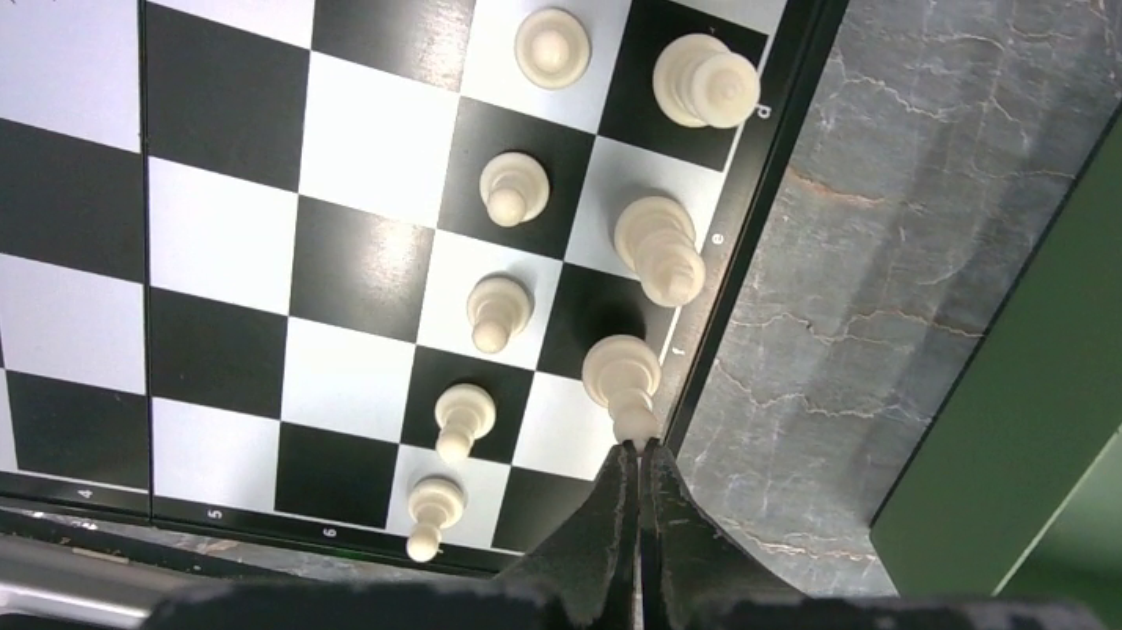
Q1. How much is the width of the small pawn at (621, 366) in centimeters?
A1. About 1.7 centimetres.

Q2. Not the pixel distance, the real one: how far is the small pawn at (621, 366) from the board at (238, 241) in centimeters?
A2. About 9.6 centimetres.

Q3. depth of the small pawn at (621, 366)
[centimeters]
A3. About 16.7 centimetres.

